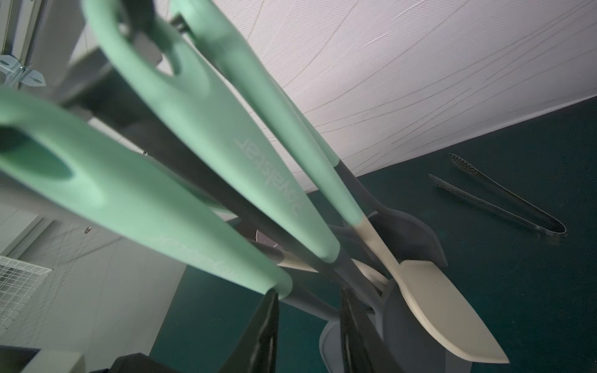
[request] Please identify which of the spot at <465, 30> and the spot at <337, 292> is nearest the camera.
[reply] The spot at <465, 30>
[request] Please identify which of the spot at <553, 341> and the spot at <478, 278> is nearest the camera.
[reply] The spot at <553, 341>
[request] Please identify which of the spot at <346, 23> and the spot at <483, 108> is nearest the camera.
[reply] The spot at <346, 23>
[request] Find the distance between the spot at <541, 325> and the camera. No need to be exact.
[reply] ~25 centimeters
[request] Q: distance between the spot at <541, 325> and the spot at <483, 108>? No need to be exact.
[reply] ~32 centimeters
